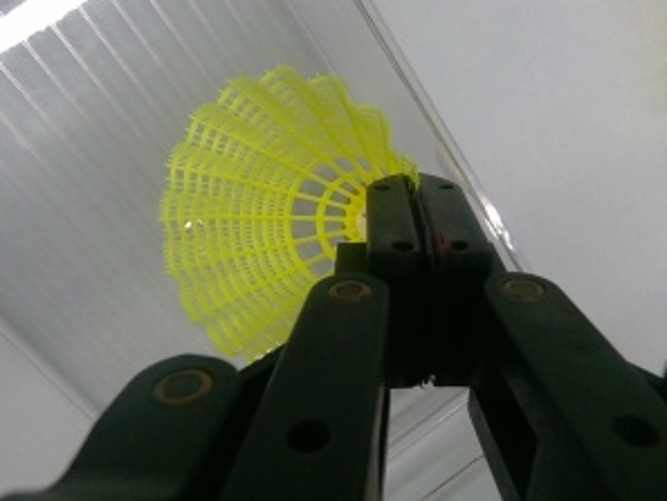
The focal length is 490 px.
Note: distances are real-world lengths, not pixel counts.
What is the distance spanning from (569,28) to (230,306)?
0.17m

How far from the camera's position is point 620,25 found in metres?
0.19

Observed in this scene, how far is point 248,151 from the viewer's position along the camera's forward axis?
0.478 ft

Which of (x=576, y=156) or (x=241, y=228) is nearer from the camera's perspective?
(x=241, y=228)

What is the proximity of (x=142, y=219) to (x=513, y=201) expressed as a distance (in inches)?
5.79

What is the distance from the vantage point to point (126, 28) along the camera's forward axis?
17.1 centimetres

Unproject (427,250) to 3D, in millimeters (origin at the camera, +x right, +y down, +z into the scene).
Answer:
(18, 0, 90)

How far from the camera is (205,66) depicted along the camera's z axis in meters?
0.18

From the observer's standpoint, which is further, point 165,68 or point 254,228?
point 165,68

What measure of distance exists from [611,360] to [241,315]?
0.11 m

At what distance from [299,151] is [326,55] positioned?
0.06 metres

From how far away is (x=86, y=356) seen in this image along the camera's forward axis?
0.19 meters

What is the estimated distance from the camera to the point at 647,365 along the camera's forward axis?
0.23m

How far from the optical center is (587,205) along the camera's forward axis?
0.678ft

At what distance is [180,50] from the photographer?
0.17 meters

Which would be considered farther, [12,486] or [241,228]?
[12,486]

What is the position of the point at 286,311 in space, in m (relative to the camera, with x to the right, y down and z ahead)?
(-0.014, 0.019, 0.154)

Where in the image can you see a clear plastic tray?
(32, 147)
